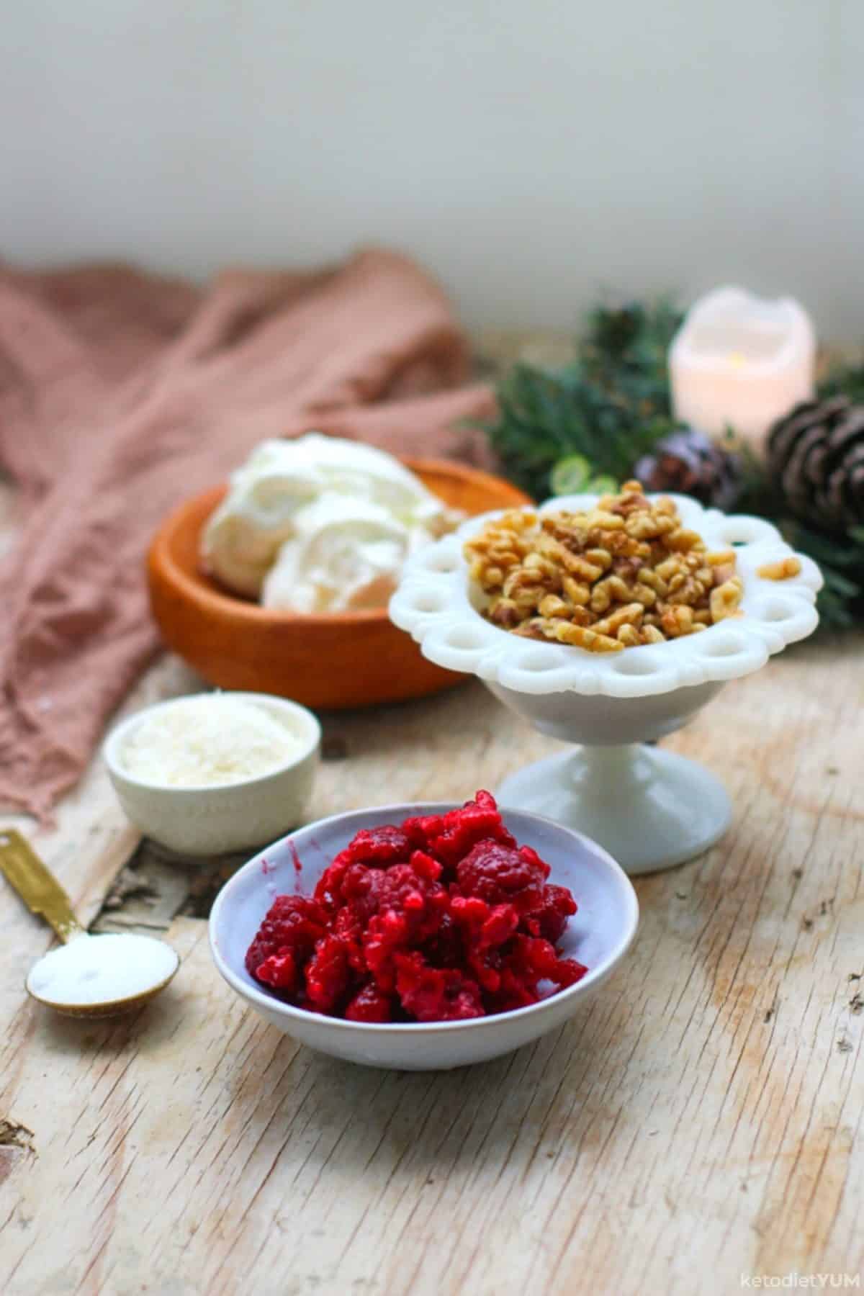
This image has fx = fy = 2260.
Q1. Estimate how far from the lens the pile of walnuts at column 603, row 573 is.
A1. 32.4 in.

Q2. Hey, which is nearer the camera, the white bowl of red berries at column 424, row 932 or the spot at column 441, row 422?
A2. The white bowl of red berries at column 424, row 932.

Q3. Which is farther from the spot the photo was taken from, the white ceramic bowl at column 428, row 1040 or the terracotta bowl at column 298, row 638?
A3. The terracotta bowl.

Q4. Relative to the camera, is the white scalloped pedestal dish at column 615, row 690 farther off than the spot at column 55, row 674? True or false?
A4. False.

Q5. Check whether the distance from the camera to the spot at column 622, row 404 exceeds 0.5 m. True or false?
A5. True.

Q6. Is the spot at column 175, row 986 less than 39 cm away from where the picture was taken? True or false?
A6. False.

